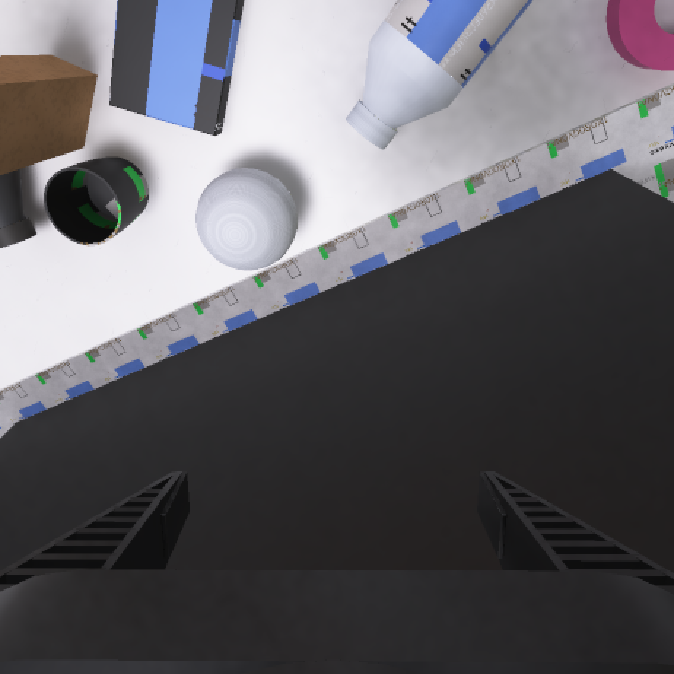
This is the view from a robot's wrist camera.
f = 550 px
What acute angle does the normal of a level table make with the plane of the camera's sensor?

62°

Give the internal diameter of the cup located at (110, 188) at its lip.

5 cm

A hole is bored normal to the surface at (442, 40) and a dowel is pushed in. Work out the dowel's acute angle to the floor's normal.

4°

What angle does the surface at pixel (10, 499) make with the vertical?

0°

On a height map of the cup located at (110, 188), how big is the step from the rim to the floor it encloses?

5 cm

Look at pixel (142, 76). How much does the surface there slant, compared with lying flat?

0°

